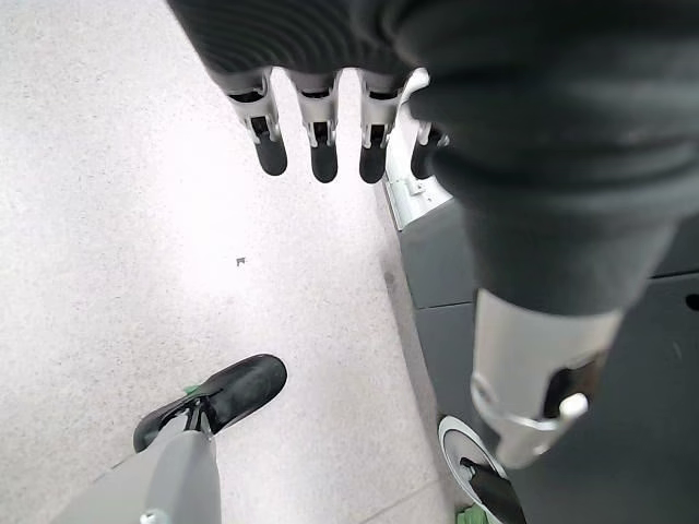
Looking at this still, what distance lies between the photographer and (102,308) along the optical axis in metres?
0.47

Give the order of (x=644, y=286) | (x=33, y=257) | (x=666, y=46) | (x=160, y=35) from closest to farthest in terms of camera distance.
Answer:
(x=666, y=46) → (x=644, y=286) → (x=33, y=257) → (x=160, y=35)

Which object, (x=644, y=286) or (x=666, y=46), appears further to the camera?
(x=644, y=286)

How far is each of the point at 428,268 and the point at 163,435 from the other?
0.41 meters

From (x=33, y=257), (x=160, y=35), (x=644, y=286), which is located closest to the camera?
(x=644, y=286)

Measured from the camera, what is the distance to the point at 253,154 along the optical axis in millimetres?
586

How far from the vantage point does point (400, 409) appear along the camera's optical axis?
58.6 centimetres

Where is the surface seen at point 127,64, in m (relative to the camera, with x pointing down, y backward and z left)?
(-0.345, -0.539, 0.365)

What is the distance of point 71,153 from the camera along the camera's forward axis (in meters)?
0.49

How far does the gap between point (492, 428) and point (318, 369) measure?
48.1cm

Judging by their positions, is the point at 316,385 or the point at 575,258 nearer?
the point at 575,258

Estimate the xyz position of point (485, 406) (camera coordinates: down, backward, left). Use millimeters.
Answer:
(33, -91, -34)

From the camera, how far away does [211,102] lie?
578 millimetres

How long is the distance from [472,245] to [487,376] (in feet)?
0.12

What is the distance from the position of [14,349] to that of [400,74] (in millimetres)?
577

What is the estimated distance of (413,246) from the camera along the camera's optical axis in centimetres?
57.7

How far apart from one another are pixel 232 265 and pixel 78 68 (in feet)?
1.23

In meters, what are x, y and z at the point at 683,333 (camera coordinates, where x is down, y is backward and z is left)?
(0.037, -0.247, -0.236)

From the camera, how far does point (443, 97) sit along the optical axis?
5.7 cm

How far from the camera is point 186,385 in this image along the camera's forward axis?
489 mm

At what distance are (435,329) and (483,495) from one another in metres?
0.25

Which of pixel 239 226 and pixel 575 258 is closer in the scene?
pixel 575 258

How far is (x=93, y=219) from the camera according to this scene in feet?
1.61
